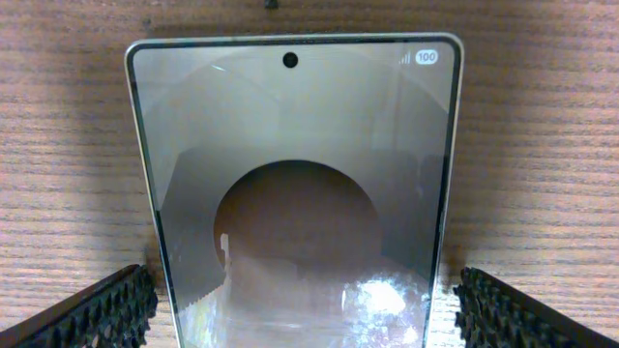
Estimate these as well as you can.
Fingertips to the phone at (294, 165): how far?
3.9 cm.
